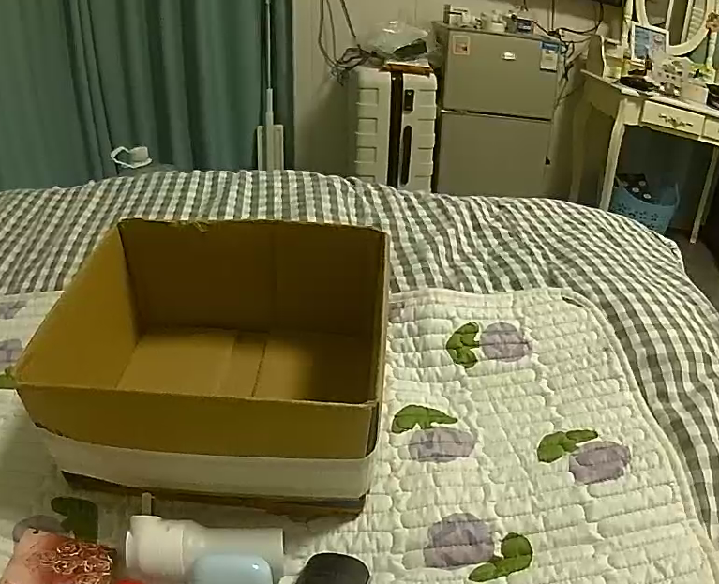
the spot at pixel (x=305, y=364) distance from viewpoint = 47.0 cm.
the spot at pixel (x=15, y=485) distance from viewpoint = 35.5 cm.
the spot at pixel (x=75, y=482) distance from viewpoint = 36.2 cm.
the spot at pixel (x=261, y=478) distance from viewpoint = 32.8 cm.
